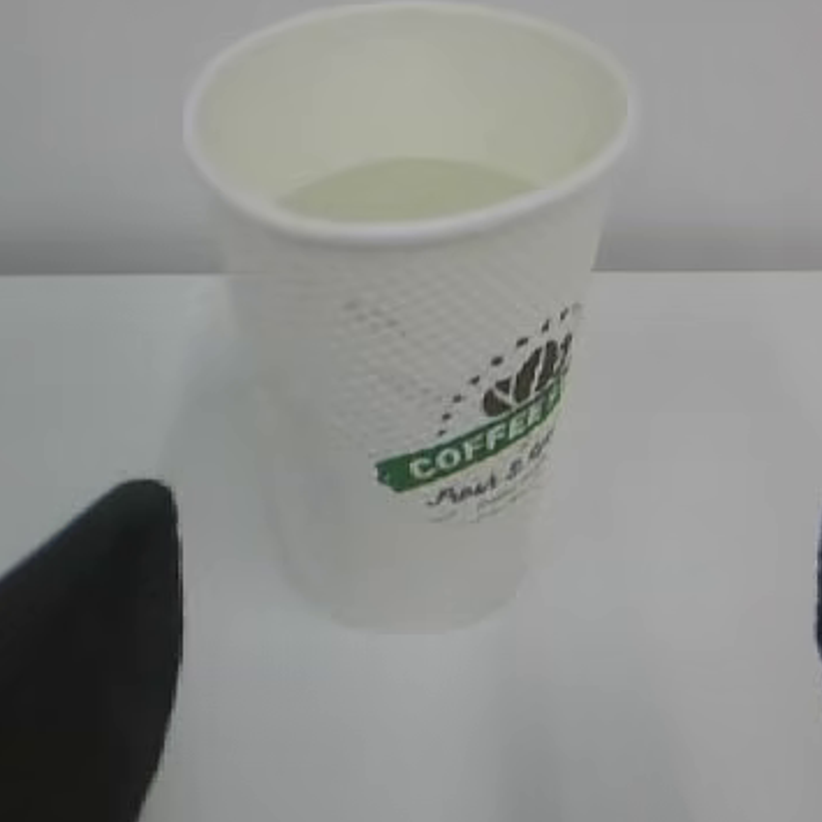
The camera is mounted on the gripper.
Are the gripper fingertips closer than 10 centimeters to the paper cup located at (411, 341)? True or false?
true

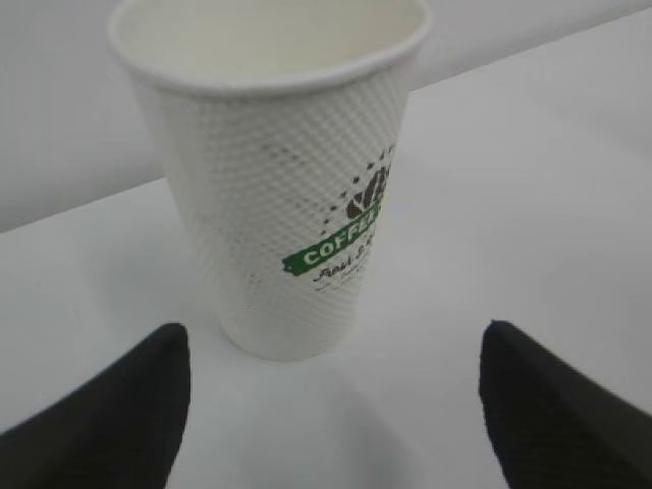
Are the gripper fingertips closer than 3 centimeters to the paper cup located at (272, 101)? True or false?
false

